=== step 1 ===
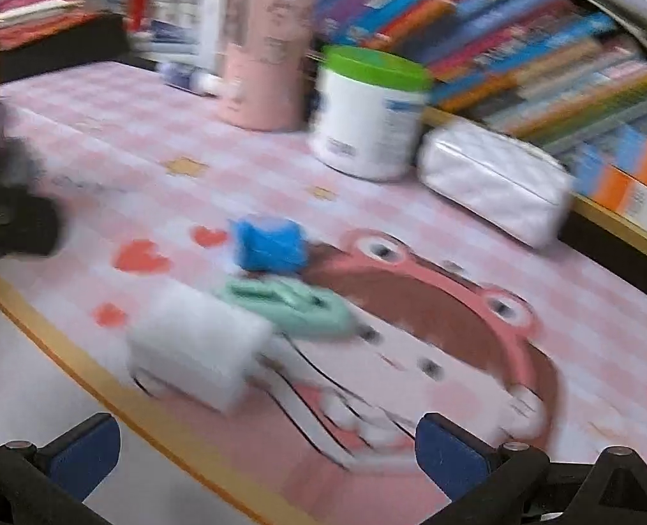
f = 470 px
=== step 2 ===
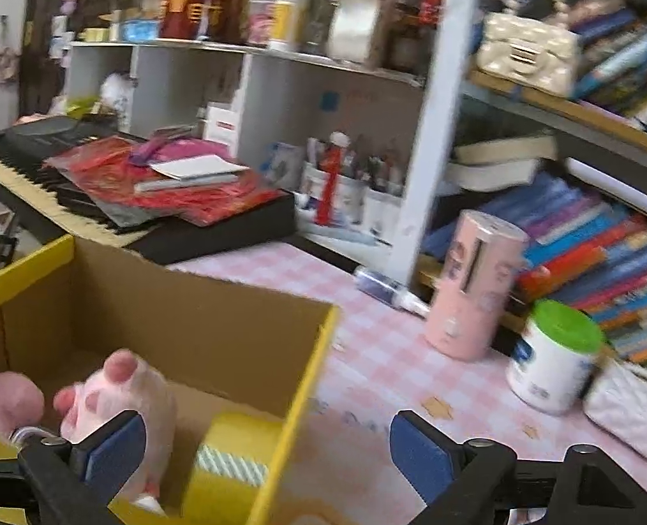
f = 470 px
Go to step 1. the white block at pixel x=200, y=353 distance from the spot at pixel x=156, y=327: 0.024 meters
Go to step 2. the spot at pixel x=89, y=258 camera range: 0.370 meters
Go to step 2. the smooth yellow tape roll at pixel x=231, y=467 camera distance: 0.234 meters
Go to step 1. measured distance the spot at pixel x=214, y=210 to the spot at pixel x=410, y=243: 0.138 meters
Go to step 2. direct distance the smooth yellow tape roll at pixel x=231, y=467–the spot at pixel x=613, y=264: 0.565 meters
